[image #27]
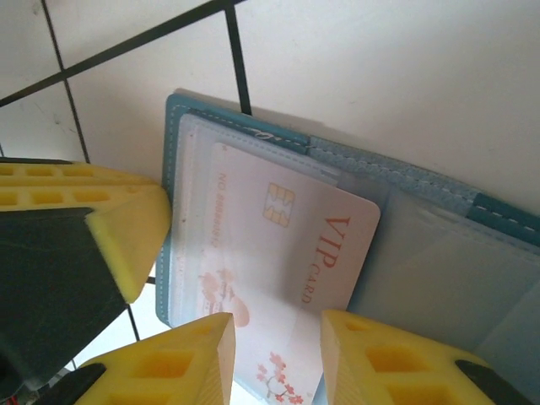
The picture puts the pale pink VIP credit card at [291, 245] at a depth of 100 millimeters.
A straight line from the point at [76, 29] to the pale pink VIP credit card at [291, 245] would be 128 millimeters long.
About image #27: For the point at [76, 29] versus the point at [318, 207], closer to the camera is the point at [318, 207].
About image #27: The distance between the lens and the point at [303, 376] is 107 millimeters.
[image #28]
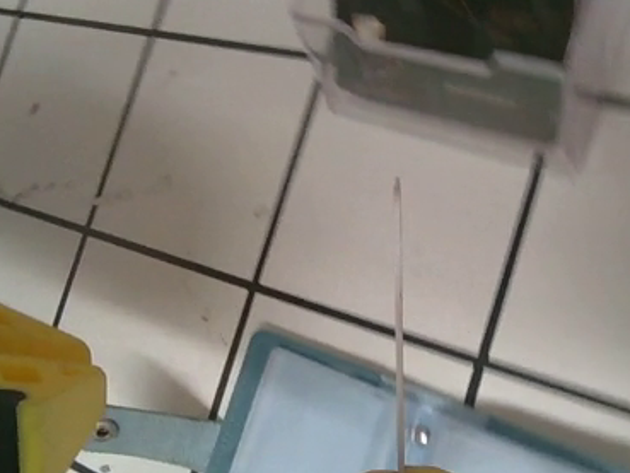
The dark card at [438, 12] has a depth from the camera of 224 millimeters.
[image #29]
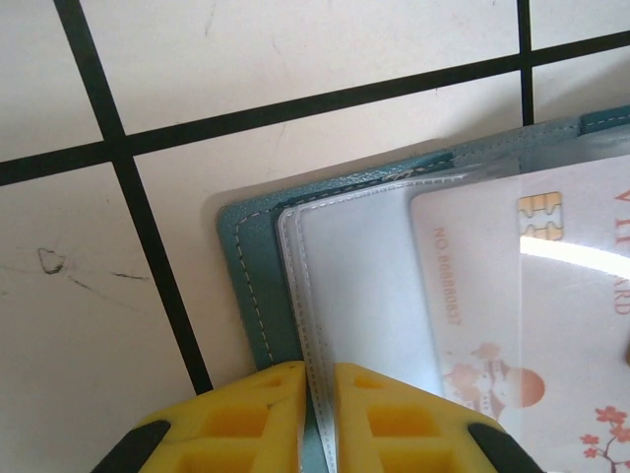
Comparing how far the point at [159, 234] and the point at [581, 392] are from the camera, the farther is the point at [581, 392].
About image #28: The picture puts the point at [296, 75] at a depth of 292 millimeters.
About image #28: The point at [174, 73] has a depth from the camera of 325 millimeters.
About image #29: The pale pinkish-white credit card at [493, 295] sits 98 millimeters from the camera.
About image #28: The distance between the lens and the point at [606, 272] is 215 millimeters.
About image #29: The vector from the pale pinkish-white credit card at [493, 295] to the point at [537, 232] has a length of 19 millimeters.
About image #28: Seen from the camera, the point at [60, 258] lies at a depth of 335 millimeters.
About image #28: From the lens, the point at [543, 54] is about 207 millimeters away.
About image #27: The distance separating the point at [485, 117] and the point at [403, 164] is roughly 19 millimeters.
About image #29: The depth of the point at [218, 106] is 78 millimeters.
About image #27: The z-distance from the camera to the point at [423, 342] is 70 millimeters.
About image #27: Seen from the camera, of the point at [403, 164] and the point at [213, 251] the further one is the point at [213, 251].
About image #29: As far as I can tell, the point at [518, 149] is 99 millimeters from the camera.
